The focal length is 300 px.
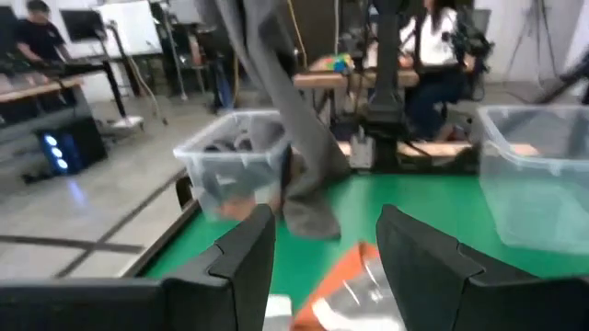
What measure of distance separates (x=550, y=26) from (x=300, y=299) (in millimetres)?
4874

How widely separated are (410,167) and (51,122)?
3.72 metres

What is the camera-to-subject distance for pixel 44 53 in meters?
3.31

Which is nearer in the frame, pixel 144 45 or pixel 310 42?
pixel 310 42

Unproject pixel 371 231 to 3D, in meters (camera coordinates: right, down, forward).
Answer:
(0.125, 0.106, 0.505)

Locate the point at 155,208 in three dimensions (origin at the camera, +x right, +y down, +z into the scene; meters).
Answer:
(-1.111, 0.313, 2.332)

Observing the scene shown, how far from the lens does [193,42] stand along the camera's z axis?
441.6 cm

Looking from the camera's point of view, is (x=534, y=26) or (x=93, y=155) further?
(x=534, y=26)

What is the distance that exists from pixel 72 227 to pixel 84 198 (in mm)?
484

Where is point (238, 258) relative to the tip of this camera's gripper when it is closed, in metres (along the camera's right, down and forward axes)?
(-0.023, 0.001, -0.044)

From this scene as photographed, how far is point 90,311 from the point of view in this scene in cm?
3.6

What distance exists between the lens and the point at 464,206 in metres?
0.54

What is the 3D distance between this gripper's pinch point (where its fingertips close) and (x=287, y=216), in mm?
440

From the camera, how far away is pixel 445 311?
0.210ft

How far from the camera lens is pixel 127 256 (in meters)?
1.82

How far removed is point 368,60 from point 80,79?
3.21 metres

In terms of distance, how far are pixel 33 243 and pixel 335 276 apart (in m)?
2.57

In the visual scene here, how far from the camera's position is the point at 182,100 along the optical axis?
18.777ft

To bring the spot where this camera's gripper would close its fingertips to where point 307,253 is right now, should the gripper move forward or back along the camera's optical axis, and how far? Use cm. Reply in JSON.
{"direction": "forward", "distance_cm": 36.1}

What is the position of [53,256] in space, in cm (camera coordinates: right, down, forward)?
(-156.5, 56.9, 189.3)

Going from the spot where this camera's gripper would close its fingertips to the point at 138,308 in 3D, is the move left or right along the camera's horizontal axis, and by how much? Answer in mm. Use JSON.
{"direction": "left", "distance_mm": 30}

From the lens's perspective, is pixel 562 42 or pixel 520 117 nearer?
pixel 520 117

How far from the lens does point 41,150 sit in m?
2.99

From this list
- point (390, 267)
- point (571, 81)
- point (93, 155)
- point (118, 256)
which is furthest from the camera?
point (93, 155)

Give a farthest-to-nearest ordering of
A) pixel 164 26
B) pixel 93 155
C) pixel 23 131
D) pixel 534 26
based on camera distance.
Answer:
1. pixel 164 26
2. pixel 534 26
3. pixel 93 155
4. pixel 23 131

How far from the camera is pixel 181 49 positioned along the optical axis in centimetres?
490.1

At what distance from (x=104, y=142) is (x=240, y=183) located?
4049 mm
